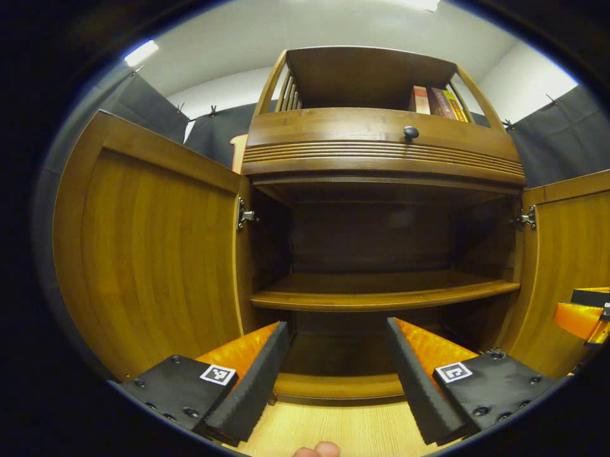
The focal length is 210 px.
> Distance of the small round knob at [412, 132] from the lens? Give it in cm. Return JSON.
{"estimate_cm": 27}
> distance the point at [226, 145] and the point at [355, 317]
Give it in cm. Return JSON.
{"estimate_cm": 109}
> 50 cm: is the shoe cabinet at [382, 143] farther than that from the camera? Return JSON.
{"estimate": false}
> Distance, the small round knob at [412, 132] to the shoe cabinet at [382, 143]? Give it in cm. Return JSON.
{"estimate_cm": 6}
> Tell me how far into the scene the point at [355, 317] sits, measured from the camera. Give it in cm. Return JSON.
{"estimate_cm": 61}
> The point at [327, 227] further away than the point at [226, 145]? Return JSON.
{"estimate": false}
